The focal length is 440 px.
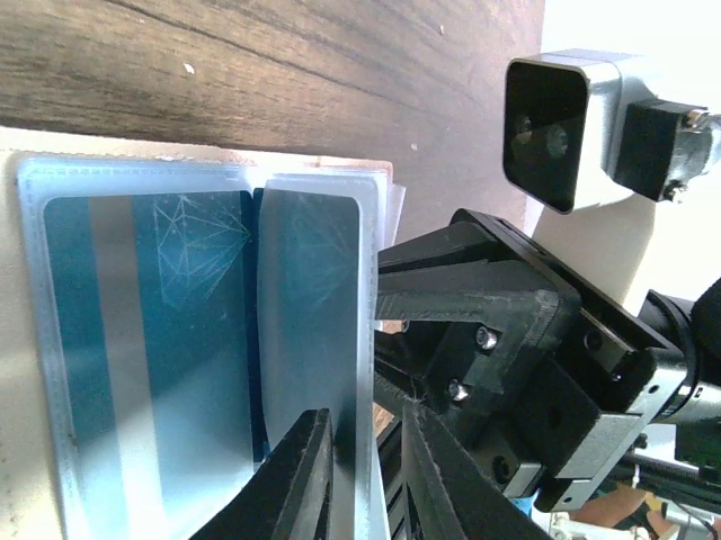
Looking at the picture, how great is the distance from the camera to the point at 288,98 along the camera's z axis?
14.1 cm

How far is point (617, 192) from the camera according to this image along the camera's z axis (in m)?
0.127

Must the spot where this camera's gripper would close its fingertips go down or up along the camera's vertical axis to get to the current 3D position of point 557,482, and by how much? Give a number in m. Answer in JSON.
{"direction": "down", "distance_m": 0.029}

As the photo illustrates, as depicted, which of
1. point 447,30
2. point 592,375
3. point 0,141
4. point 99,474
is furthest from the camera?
point 447,30

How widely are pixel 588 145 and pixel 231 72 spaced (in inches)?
3.86

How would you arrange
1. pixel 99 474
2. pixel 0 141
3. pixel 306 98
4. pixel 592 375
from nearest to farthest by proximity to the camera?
pixel 0 141
pixel 99 474
pixel 592 375
pixel 306 98

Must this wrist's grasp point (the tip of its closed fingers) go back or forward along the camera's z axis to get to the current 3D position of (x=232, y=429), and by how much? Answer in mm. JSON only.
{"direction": "forward", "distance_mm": 33}

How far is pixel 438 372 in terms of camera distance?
5.65 inches

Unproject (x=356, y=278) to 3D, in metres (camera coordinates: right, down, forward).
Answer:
(-0.002, 0.001, 0.091)

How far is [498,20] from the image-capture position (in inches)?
14.91

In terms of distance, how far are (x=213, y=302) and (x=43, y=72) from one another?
0.060 meters

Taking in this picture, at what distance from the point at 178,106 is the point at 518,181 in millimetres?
108

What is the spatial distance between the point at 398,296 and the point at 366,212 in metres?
0.040

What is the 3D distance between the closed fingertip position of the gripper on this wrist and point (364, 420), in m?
0.006

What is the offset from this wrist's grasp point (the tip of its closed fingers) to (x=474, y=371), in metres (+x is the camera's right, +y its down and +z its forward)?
(0.032, -0.005, 0.037)

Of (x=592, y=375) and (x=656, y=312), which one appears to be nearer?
(x=592, y=375)

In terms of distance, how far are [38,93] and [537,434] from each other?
149 mm

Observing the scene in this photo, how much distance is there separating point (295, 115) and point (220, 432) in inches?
3.98

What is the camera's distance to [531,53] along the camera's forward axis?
1.798 feet

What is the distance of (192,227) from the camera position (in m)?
0.108

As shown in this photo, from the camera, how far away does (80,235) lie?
3.37 inches

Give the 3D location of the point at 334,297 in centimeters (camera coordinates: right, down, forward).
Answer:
(-0.7, 0.5, 9.8)

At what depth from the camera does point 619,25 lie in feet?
1.996

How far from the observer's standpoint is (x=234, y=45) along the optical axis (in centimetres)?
11.8

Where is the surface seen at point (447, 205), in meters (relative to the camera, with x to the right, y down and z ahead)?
(0.058, -0.048, 0.309)

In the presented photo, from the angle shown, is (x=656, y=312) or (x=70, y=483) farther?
(x=656, y=312)
